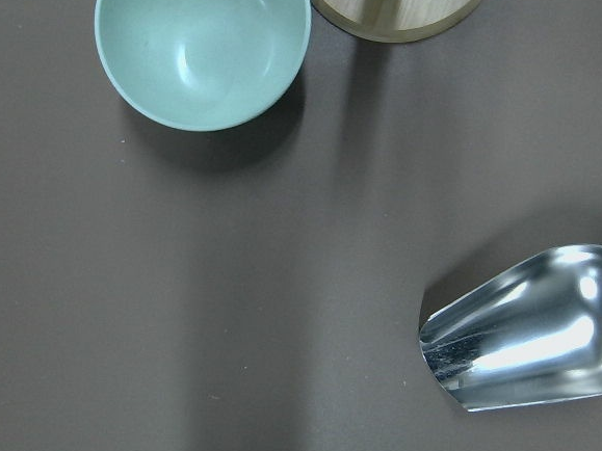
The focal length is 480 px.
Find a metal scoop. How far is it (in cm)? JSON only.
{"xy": [548, 332], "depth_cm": 32.1}
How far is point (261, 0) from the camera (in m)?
0.332
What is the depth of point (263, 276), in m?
0.350
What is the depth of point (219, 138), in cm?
35.0
